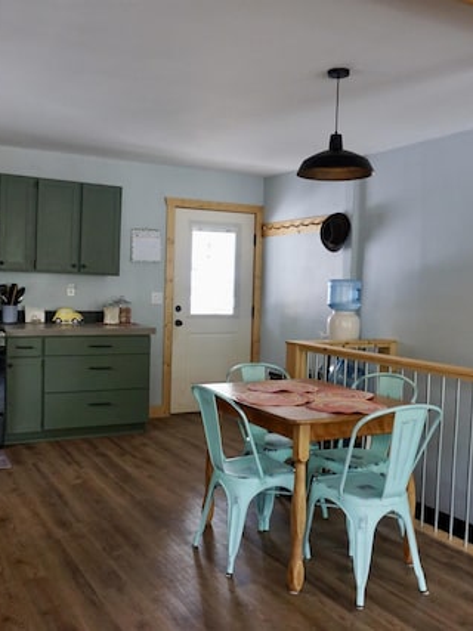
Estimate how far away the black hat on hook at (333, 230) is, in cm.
523.4
